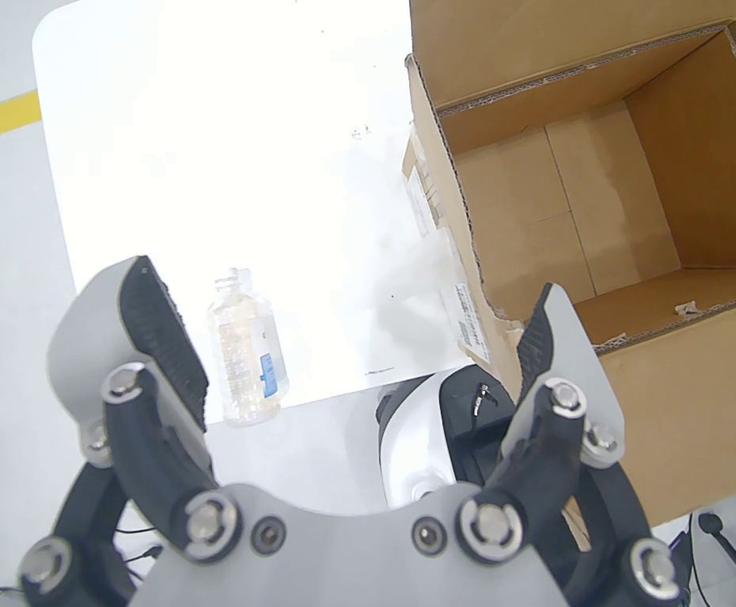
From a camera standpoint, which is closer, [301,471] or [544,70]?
[544,70]

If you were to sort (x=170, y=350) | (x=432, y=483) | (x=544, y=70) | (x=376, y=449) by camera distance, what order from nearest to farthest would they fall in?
(x=170, y=350)
(x=544, y=70)
(x=432, y=483)
(x=376, y=449)

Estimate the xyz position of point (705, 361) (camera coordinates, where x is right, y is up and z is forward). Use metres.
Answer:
(0.267, -0.046, 0.299)

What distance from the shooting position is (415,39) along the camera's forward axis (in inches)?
9.46

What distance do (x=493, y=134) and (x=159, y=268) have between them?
0.438 metres

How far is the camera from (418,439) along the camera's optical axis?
78.4cm

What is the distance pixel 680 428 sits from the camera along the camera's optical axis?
0.281 metres

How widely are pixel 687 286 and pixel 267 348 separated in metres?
0.461

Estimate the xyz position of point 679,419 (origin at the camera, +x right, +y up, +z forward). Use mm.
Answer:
(230, -86, 284)

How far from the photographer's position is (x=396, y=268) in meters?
0.473

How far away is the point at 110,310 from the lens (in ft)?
0.293

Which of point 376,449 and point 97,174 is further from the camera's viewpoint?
point 376,449

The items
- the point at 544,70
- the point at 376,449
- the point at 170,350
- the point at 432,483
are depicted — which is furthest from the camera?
the point at 376,449

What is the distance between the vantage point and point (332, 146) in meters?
0.457

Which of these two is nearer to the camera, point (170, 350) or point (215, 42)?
point (170, 350)

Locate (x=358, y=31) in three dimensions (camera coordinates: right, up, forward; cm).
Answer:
(-1.2, 34.3, 44.2)

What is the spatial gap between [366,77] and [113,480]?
1.612ft

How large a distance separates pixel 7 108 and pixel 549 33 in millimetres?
1543

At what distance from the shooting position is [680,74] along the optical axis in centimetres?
36.0

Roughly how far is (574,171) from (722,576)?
1466 mm

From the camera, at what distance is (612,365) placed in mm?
311

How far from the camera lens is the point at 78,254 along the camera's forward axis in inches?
18.35

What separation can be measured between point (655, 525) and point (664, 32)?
0.381m
